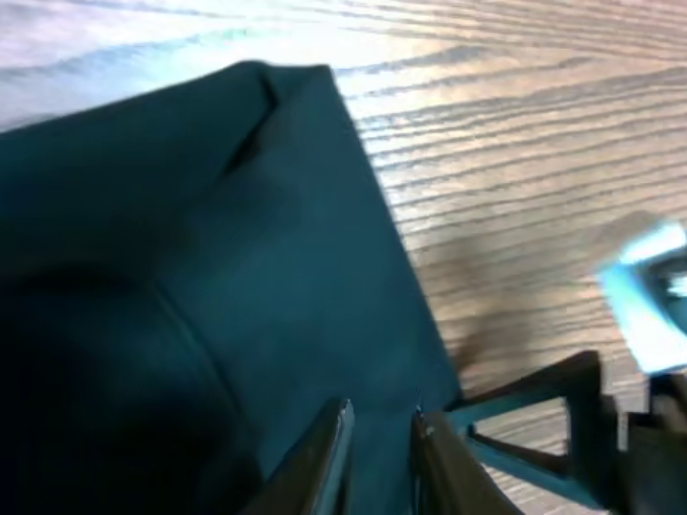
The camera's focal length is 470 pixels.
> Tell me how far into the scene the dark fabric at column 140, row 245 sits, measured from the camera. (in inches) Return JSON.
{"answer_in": 6.7}
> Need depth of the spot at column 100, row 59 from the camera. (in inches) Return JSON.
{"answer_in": 6.5}
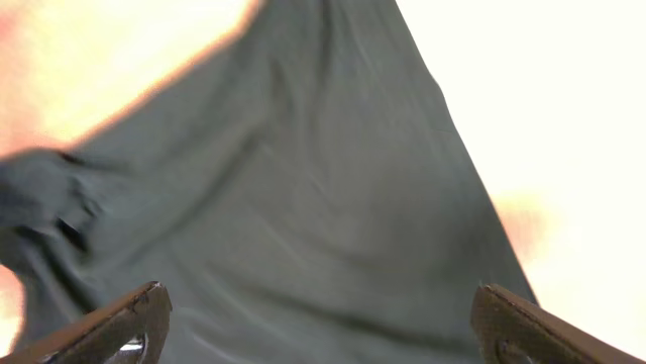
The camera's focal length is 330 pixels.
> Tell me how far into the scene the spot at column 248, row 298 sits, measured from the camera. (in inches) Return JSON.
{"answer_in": 12.1}
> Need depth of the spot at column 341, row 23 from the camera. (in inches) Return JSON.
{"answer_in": 10.2}
